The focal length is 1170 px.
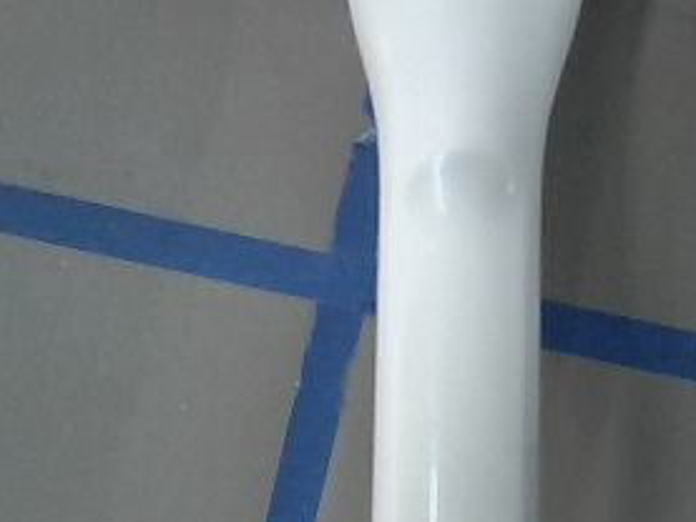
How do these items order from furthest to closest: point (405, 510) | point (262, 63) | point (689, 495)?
1. point (689, 495)
2. point (262, 63)
3. point (405, 510)

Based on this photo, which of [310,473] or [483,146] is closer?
[483,146]

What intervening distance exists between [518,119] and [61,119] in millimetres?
96

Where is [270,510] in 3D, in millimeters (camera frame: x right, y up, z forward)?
(-16, -50, 235)

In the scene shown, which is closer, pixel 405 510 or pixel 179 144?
pixel 405 510

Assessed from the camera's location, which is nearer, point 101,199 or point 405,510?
point 405,510

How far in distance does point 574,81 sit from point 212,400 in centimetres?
9.2

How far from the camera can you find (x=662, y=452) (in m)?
0.232

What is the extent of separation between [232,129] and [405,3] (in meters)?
0.068

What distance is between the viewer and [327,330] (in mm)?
226

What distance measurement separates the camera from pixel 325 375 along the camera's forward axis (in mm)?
228

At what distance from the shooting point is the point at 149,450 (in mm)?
233

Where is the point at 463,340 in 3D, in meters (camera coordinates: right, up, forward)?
(0.016, -0.011, 0.159)

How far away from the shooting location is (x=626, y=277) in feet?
0.735

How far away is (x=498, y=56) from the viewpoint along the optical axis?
158 millimetres

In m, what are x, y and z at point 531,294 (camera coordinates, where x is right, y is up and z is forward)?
(0.026, -0.005, 0.164)

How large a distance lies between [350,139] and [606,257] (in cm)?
5.4

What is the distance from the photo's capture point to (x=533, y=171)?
0.539ft

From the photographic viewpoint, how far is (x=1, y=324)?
22.8 cm

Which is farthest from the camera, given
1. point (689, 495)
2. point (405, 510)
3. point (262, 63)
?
point (689, 495)

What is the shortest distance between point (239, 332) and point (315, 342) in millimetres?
15

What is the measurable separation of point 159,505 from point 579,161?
0.107 metres

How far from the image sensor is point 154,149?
21.9 centimetres
